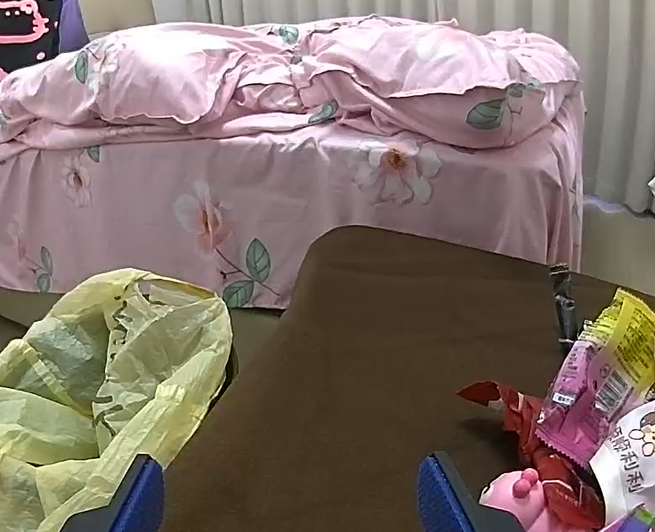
Compute the depth of pixel (103, 108) in camera coordinates.
(1) 13.3 inches
(2) 29.3 inches
2
Compute the depth of pixel (425, 180) in camera coordinates.
(1) 53.4 inches
(2) 35.3 inches
(3) 23.3 inches
3
Compute the depth of pixel (611, 27) in camera coordinates.
(1) 71.5 inches
(2) 10.2 inches
(3) 19.5 inches
(4) 37.3 inches
1
Compute the depth of pixel (258, 481) in camera coordinates.
(1) 9.9 inches
(2) 16.8 inches
1
